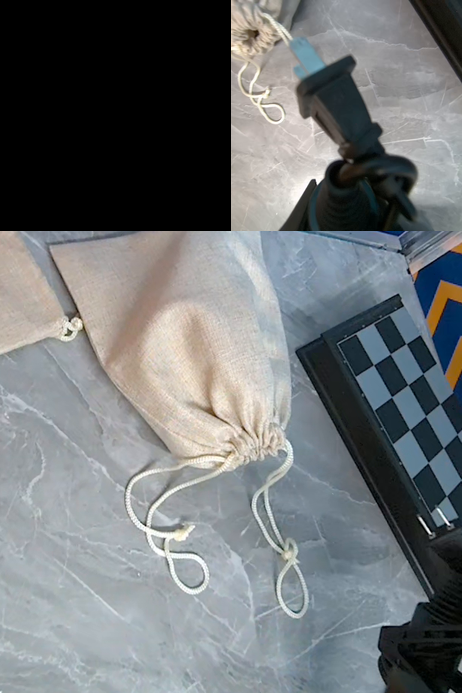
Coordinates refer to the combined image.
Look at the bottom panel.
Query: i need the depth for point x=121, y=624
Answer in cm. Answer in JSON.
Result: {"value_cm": 35.8}
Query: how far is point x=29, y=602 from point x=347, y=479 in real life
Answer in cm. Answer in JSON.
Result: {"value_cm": 33.1}
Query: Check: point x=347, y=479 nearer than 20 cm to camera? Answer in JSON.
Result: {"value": false}
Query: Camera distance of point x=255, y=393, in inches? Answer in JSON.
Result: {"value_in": 14.4}
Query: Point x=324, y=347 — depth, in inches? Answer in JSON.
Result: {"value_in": 20.5}
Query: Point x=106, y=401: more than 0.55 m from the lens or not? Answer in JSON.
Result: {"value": false}
